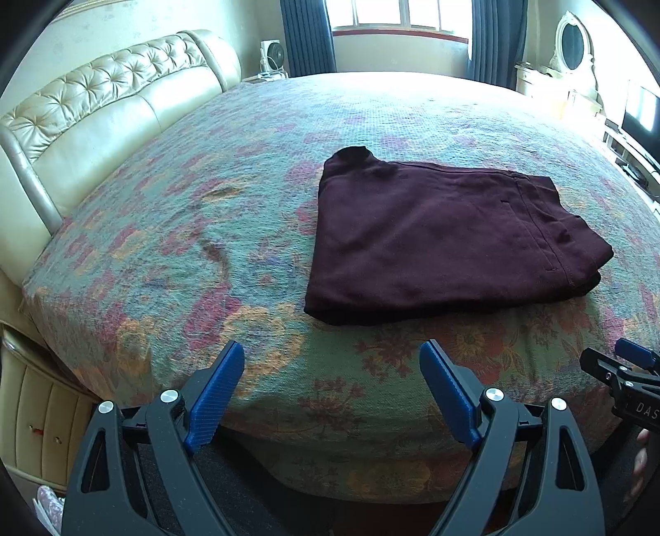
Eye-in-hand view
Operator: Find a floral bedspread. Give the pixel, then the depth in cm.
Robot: (206, 264), 24.8 centimeters
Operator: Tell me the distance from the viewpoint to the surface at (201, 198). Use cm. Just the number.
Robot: 34.0
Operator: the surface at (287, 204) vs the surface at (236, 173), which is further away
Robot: surface at (236, 173)
